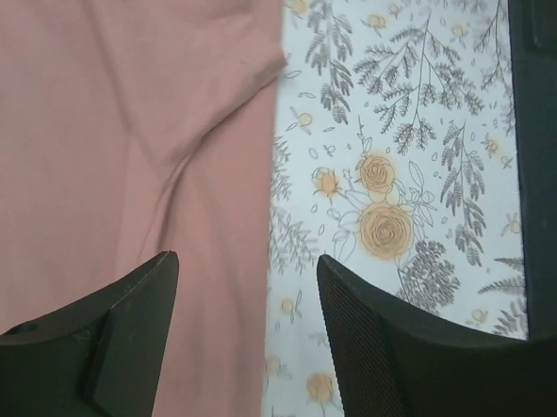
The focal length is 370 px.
L/R offset to the pink cloth at (90, 90)	Left by 0.106 m.
fingertip plane to the pink cloth at (90, 90)	0.143 m.
